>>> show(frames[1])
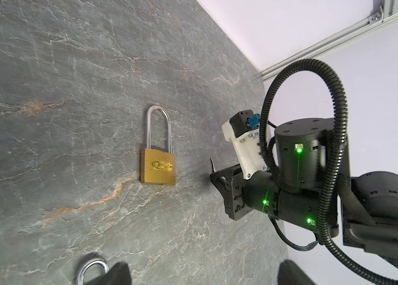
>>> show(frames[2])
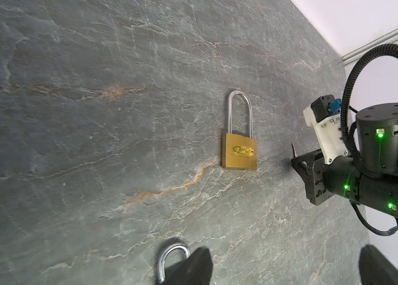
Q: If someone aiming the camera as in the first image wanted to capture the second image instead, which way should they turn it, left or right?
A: Left
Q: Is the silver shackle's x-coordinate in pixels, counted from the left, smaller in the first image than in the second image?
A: Yes
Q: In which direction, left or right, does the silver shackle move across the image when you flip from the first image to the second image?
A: Right
